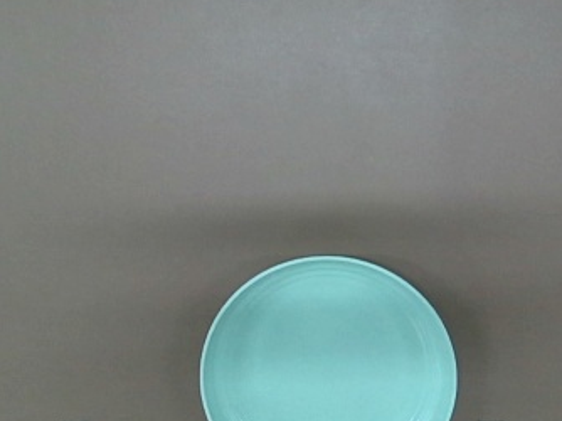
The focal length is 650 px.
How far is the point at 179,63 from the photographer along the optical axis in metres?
0.503

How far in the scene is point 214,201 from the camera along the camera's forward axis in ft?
1.693

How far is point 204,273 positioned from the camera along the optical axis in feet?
1.724

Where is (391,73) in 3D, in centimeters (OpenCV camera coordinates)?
(8.4, -10.4, 48.8)

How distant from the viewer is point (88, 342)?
54.3 cm

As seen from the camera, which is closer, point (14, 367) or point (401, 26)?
point (401, 26)

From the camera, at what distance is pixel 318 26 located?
1.601 feet

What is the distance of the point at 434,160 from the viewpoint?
49.4cm

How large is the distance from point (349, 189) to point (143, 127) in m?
0.166

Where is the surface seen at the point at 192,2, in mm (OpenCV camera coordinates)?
(-66, -158, 495)

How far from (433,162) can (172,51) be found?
21.7 centimetres

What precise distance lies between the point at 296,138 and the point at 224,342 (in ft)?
0.555

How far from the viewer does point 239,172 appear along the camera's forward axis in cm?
51.1

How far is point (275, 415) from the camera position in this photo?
532 millimetres

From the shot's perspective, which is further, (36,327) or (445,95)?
(36,327)

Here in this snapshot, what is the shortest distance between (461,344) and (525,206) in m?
0.120

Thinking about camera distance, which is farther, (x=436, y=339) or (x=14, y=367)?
(x=14, y=367)

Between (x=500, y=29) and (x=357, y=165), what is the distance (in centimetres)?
14.9

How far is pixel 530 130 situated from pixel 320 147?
16.1cm

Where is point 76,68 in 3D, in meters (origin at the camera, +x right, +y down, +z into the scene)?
(-0.157, -0.110, 0.511)

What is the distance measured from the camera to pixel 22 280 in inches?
21.30
